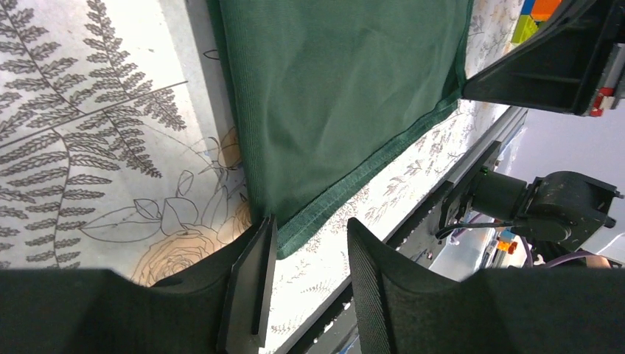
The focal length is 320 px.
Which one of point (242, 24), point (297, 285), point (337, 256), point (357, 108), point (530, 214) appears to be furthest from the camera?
point (530, 214)

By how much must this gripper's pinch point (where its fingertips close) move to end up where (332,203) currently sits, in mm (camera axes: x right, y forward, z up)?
(13, 44, 5)

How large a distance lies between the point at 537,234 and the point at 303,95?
38.5cm

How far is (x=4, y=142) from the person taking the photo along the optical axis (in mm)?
80

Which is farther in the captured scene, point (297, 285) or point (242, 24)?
point (297, 285)

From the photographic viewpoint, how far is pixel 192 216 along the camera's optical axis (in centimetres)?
12.9

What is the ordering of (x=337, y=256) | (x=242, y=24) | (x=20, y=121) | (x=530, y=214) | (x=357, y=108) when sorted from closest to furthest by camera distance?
(x=20, y=121) → (x=242, y=24) → (x=357, y=108) → (x=337, y=256) → (x=530, y=214)

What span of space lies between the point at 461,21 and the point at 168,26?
0.234 meters

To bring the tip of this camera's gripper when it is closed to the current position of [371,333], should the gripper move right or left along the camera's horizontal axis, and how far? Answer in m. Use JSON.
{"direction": "right", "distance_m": 0.018}

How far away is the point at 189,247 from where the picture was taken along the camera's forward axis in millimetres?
133

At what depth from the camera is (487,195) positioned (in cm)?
43.1

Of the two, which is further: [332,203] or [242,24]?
[332,203]

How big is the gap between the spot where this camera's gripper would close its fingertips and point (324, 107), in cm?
5.8

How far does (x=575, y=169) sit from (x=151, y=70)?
0.801 metres

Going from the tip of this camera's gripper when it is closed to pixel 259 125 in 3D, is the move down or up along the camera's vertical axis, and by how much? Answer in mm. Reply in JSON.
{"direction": "up", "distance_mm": 41}

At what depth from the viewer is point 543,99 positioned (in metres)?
0.247

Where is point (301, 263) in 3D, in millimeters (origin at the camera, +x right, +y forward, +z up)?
(-8, 204, -53)

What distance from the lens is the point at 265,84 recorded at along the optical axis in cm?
12.7

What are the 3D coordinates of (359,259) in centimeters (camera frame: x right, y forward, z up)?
(1.5, 10.6, -2.6)

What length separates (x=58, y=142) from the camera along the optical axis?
0.088 m

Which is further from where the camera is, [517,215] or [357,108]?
[517,215]

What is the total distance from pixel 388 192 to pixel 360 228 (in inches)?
5.90

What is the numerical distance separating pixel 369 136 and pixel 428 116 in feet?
0.272

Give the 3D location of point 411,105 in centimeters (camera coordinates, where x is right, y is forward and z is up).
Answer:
(7.2, 23.2, 5.5)

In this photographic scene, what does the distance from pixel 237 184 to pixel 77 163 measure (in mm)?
61

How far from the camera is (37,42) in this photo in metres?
0.078

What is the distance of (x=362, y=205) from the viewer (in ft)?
0.782
